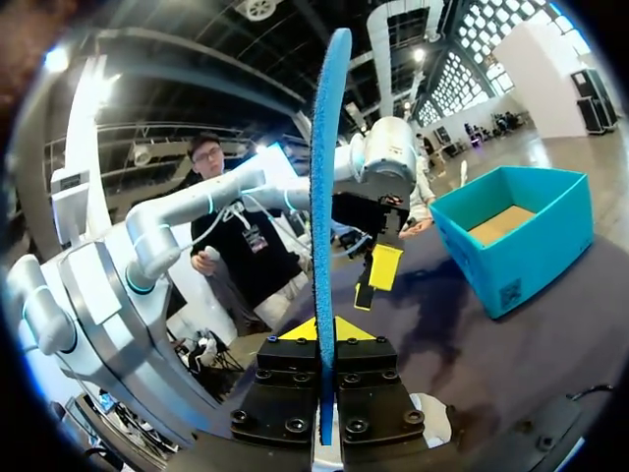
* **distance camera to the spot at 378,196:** 26 centimeters
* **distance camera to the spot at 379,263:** 19 centimeters
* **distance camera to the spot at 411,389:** 23 centimeters
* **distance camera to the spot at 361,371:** 7 centimeters
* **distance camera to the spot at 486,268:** 23 centimeters
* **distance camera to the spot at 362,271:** 77 centimeters
